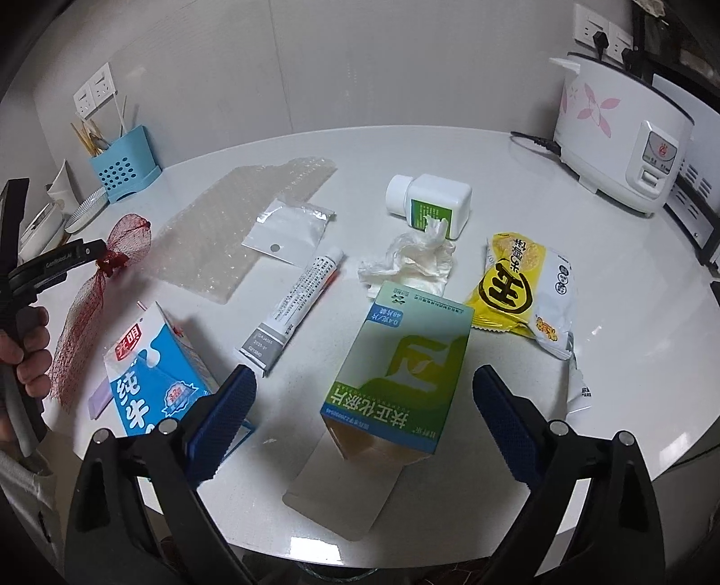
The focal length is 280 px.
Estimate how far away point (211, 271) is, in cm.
22.5
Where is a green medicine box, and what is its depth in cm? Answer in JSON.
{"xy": [398, 365], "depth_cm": 11.2}
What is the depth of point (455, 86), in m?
0.355
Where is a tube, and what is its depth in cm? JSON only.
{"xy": [297, 306], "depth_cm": 18.0}
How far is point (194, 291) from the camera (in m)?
0.212
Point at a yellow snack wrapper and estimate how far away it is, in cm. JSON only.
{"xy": [527, 288], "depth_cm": 16.8}
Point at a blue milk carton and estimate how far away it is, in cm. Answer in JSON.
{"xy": [153, 374], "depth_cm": 12.1}
